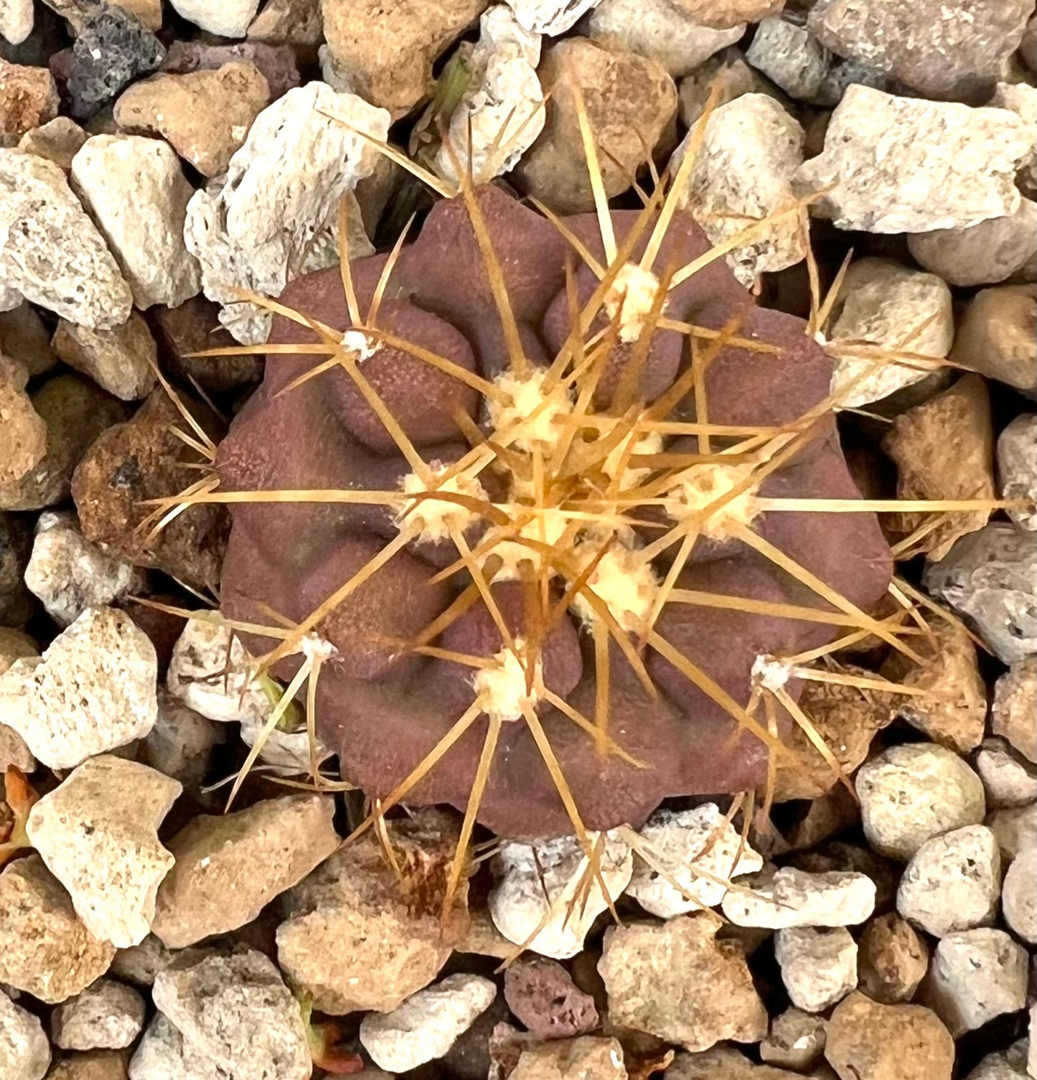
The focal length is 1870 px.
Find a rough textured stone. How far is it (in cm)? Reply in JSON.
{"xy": [914, 164], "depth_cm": 11.3}
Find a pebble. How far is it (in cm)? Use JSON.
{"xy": [281, 199], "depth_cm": 11.2}
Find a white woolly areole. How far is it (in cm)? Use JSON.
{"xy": [709, 493], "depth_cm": 9.4}
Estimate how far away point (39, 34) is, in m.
0.12
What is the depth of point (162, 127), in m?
0.12
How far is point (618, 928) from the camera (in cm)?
12.0
